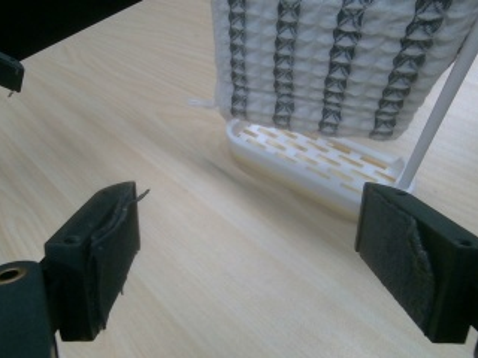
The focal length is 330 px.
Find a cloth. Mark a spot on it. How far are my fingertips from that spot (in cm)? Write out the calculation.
Where the fingertips would meet: pixel (243, 197), depth ≈ 11.2 cm
Cloth: pixel (341, 60), depth ≈ 18.6 cm
Ahead = object depth - fingertip depth = 18.6 - 11.2 = 7.4 cm
Right of the fingertips ≈ 6.2 cm
Down from the fingertips ≈ -7.5 cm
Straight-line distance = √(ahead² + right² + down²) = √(7.4² + 6.2² + (-7.5)²) = 12.2 cm
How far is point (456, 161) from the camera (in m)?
0.276
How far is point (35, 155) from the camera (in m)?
0.349
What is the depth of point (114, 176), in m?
0.310
